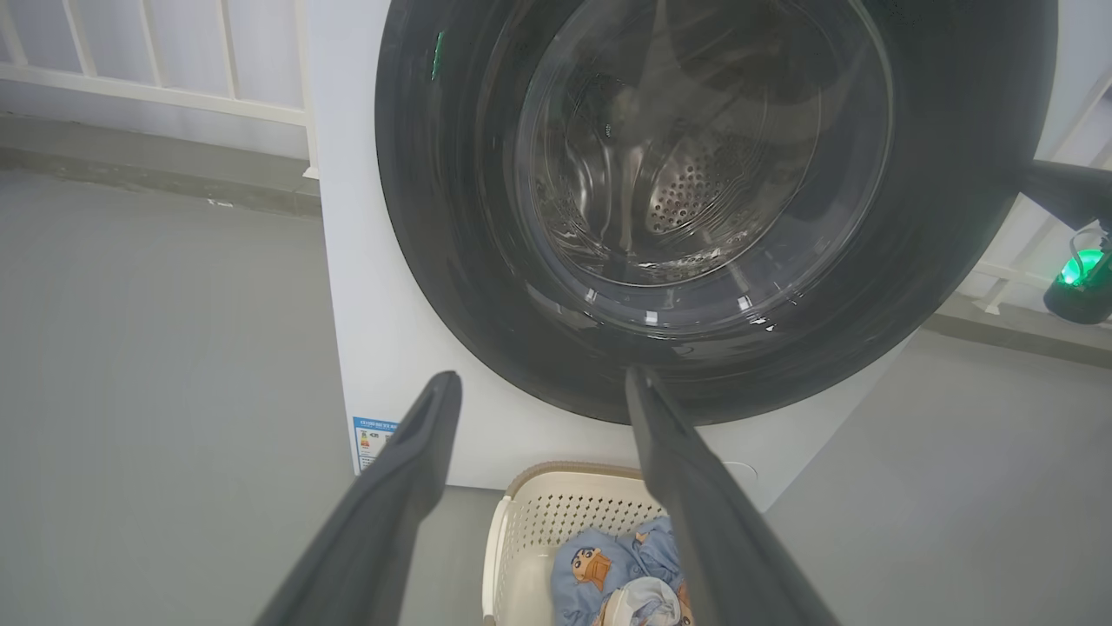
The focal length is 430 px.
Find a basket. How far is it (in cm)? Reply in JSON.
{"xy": [565, 499], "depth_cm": 52.5}
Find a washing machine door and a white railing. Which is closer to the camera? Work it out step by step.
Washing machine door: pixel (452, 260), depth: about 35.5 cm
White railing: pixel (176, 99), depth: about 110.2 cm
Depths: 35.5 < 110.2
Answer: washing machine door
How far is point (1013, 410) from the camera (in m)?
1.083
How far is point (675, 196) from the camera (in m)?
0.401
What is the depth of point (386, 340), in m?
0.434
